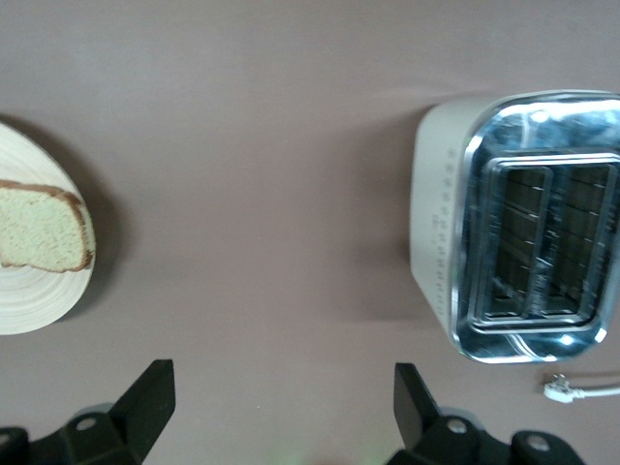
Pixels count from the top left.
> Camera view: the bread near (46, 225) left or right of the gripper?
left
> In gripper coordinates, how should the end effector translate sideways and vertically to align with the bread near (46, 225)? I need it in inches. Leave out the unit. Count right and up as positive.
[-12.3, 1.4]
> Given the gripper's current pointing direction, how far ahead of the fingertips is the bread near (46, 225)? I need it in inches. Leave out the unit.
11.8
